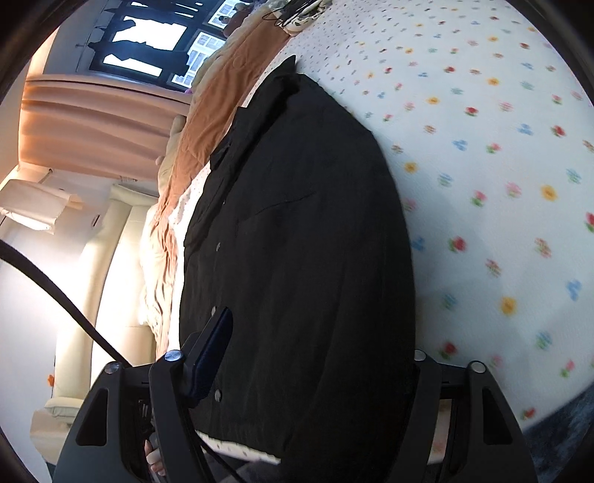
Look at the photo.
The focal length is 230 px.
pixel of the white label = White label not found
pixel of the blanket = (215,123)
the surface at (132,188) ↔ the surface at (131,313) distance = 110.2 cm
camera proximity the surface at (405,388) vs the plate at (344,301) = Plate not found
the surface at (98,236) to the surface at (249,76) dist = 157.1 cm
